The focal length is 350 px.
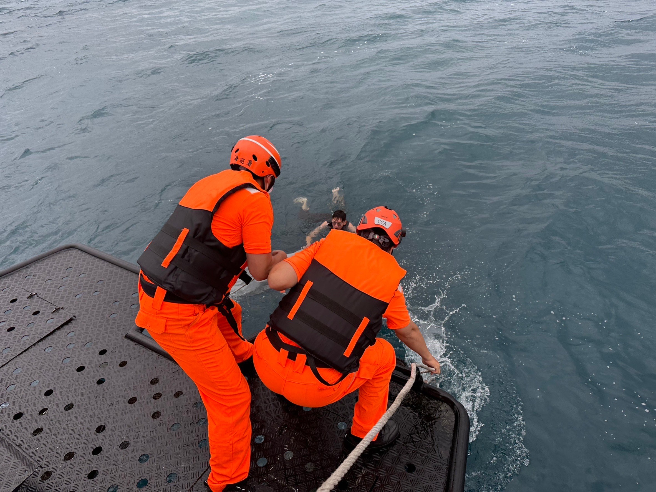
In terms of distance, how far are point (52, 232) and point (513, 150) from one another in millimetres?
11319

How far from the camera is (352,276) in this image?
2500 mm

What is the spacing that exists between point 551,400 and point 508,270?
2338mm

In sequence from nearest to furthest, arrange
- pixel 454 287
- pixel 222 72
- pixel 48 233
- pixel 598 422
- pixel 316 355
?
pixel 316 355 → pixel 598 422 → pixel 454 287 → pixel 48 233 → pixel 222 72

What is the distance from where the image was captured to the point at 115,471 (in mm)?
2861

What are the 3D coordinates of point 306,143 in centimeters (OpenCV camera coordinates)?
(-64, -305, 1044)

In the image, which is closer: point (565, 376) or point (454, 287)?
point (565, 376)

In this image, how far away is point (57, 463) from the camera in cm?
292

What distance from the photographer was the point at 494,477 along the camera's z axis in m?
3.58

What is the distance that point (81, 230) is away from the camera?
7.91m

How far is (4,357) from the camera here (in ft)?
12.5

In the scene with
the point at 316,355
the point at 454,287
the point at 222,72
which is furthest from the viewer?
the point at 222,72

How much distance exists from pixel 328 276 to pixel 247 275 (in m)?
0.96

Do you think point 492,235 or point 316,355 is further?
point 492,235

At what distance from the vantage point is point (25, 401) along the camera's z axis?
3391 millimetres

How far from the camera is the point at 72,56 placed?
1895cm

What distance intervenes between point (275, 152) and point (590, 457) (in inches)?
176

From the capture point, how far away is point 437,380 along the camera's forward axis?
446 centimetres

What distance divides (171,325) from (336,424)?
1734 mm

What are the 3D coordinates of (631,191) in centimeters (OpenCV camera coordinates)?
(629, -113, 727)

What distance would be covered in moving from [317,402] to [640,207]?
7.76m

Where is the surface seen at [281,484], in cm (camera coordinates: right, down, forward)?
(-37, 188, 277)

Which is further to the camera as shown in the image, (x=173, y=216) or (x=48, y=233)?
(x=48, y=233)
